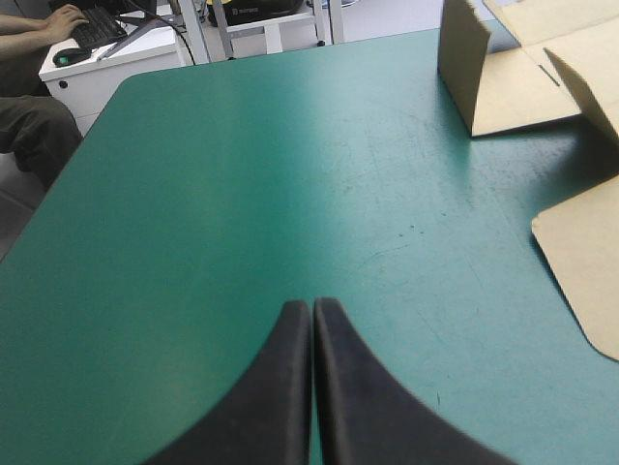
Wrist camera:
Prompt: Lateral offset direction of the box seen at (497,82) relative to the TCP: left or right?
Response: right

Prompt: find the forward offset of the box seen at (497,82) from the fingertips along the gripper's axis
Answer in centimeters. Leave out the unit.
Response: 39.2

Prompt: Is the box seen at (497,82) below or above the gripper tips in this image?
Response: above

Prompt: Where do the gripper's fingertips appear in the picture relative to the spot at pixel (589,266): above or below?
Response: below

